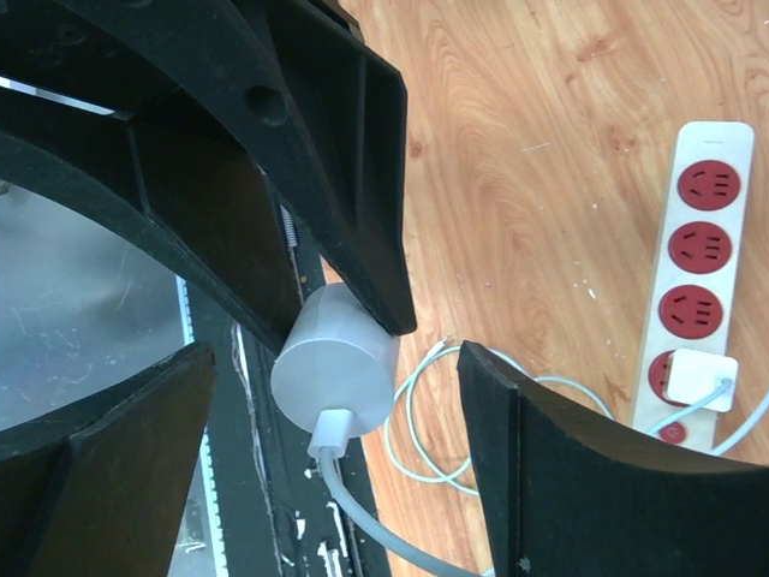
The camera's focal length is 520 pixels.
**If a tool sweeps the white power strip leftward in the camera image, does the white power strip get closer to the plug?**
yes

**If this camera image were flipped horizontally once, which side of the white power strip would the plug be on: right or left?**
right

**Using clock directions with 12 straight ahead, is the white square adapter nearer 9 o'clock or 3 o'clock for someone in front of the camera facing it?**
9 o'clock

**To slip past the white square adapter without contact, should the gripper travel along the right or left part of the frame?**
left

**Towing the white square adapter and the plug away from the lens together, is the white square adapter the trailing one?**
no

